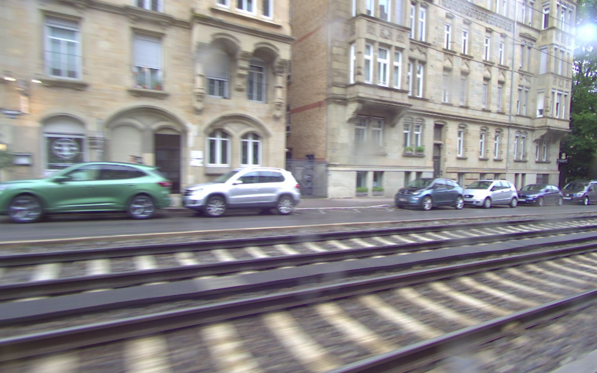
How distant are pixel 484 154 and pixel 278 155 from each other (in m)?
18.0

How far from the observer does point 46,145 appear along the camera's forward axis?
13081 millimetres

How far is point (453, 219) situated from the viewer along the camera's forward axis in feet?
36.5

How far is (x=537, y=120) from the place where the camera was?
28728 mm

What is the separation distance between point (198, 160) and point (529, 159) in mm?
28685

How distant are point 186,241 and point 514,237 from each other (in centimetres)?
725

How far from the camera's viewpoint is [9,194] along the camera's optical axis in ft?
28.3

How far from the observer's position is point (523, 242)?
295 inches

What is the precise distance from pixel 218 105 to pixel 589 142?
33703 mm

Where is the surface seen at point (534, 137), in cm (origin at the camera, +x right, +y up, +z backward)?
(2113, 421, -3014)

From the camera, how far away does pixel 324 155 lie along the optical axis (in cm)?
1954

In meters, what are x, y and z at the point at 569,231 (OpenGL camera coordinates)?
(8.20, -1.30, -10.16)

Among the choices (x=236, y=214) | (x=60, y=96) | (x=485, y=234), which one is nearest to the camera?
(x=485, y=234)

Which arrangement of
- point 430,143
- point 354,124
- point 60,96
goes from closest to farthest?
point 60,96 < point 354,124 < point 430,143

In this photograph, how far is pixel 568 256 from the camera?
6.94 meters

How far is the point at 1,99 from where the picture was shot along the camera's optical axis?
11.9m

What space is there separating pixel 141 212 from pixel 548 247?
1019cm

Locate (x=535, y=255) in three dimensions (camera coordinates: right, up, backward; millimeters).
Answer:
(4685, -1309, -6646)

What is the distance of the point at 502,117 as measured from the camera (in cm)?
2719

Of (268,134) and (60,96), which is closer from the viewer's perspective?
(60,96)

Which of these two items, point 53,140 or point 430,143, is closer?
point 53,140

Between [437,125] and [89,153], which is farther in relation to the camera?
[437,125]

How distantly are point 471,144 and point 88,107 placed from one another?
24492 mm
